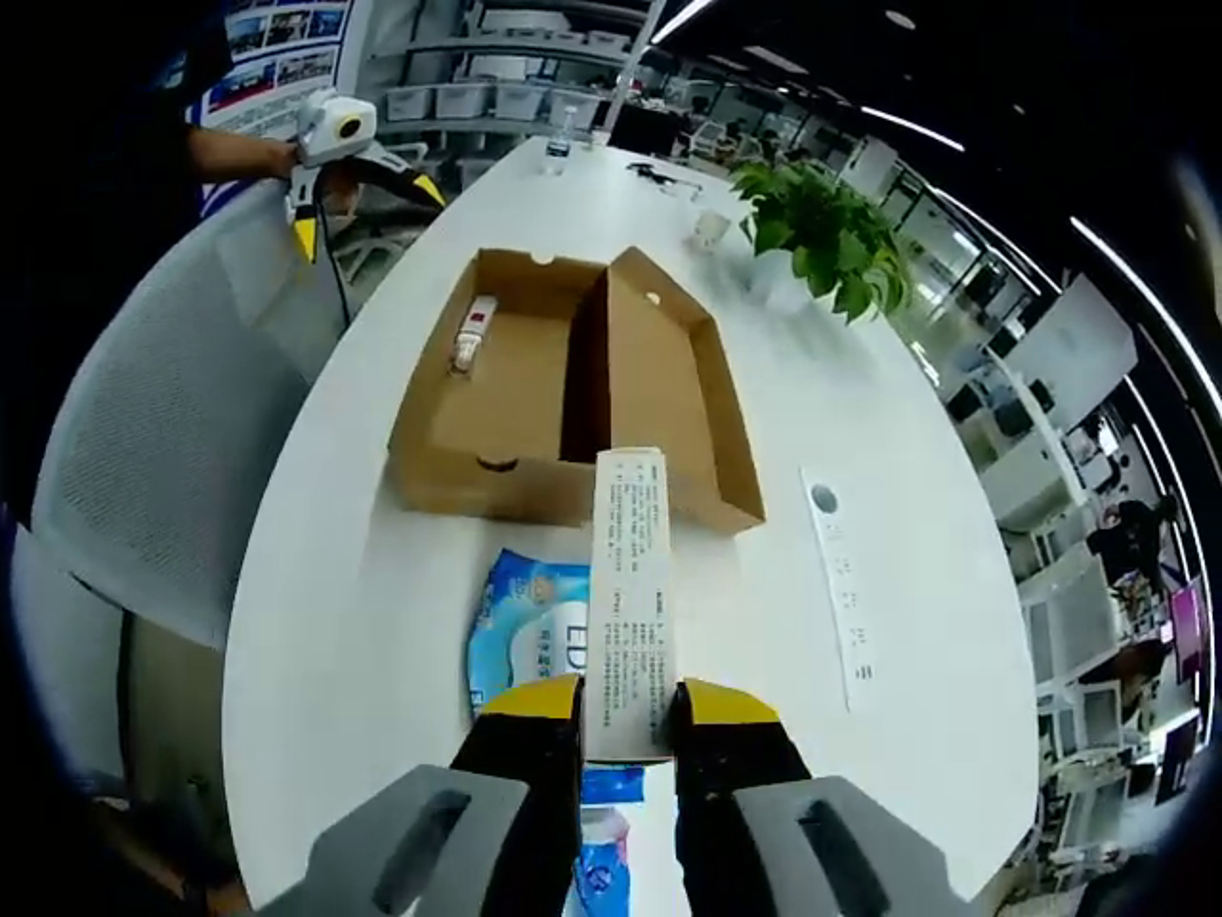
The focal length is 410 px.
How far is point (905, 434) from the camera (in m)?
0.621
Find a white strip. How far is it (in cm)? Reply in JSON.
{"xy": [841, 612], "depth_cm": 37.6}
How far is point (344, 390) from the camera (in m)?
0.333
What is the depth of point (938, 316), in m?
3.804
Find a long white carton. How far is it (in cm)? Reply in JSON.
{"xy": [627, 602], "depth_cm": 12.2}
